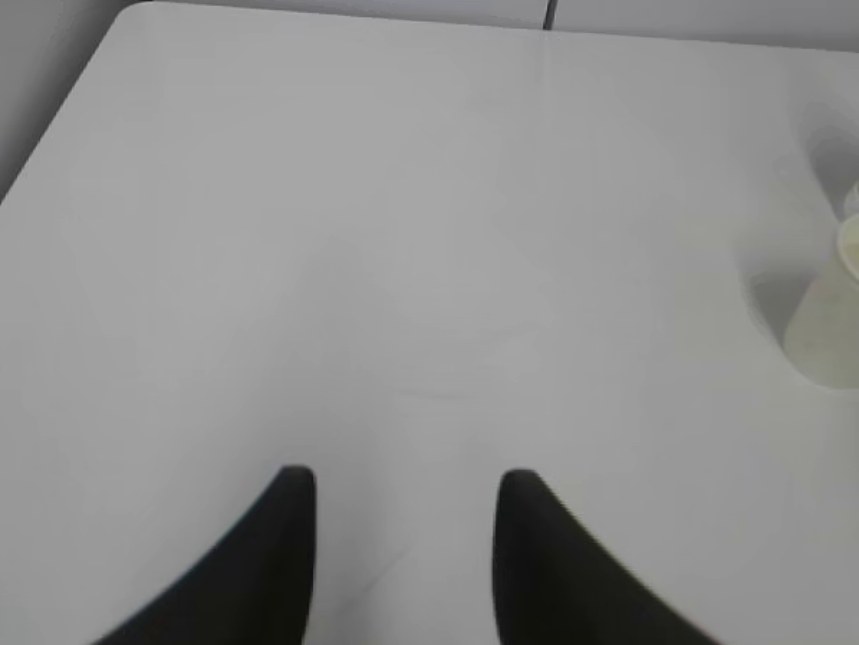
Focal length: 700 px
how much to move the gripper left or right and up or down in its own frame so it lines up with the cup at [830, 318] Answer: 23.5 centimeters right, 6.7 centimeters down
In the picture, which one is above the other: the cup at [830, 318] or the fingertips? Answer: the cup at [830, 318]
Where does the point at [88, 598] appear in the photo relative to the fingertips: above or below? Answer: below
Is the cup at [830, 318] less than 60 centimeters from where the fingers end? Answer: yes
